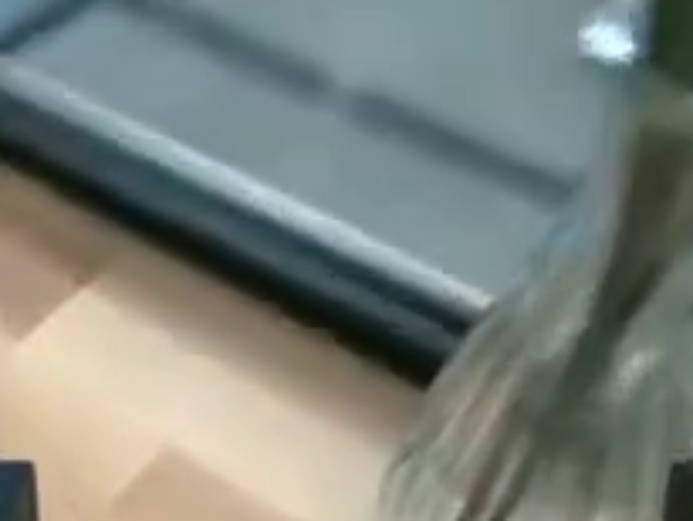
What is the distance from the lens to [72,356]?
29.4cm

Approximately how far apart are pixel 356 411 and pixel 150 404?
0.054 metres

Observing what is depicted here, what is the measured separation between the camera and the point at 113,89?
179.6cm

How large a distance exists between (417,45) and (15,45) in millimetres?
687

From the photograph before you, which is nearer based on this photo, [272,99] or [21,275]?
[21,275]

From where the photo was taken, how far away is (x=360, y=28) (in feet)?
6.469

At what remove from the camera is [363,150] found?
172.6 cm

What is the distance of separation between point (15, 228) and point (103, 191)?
29 mm

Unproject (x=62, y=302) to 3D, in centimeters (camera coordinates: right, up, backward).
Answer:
(-8.1, -1.2, -30.8)

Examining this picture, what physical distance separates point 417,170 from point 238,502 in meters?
1.454

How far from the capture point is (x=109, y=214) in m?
0.332

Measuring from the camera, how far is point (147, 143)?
33.8 centimetres

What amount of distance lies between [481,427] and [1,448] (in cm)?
13.0

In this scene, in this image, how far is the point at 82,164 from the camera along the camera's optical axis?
33.0cm

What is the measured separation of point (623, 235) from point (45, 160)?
0.215 metres

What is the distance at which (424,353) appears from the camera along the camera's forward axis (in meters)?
0.289

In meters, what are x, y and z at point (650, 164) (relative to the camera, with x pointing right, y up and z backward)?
(0.042, 0.013, -0.159)

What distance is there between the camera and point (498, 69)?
190.5cm

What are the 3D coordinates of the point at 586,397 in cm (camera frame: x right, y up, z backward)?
(4.0, -2.4, -19.0)
